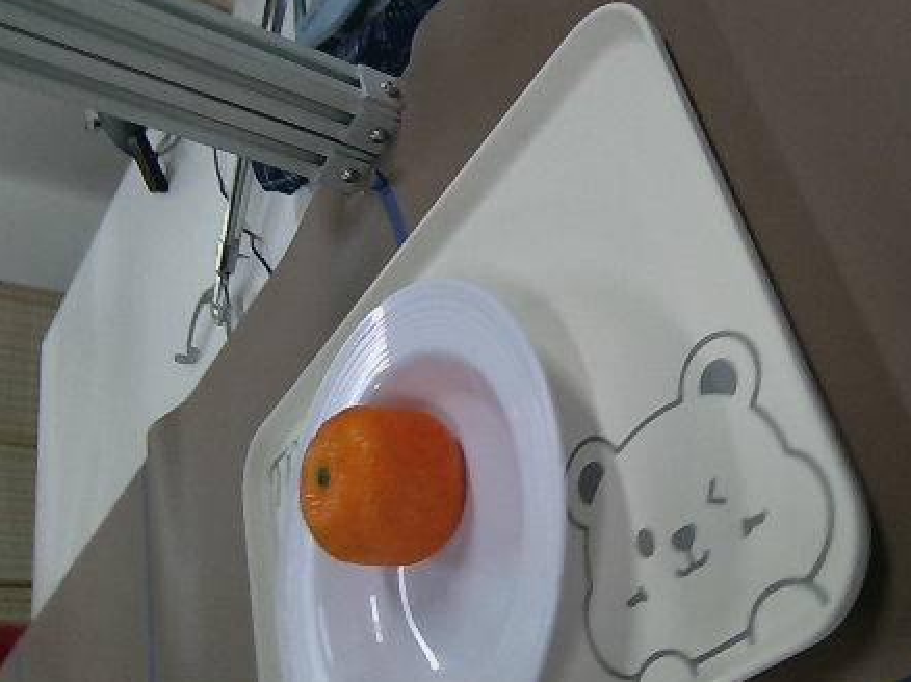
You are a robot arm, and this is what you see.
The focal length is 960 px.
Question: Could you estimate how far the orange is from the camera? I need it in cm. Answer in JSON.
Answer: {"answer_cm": 40}

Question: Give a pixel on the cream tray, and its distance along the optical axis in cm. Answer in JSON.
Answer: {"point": [641, 184], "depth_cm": 37}

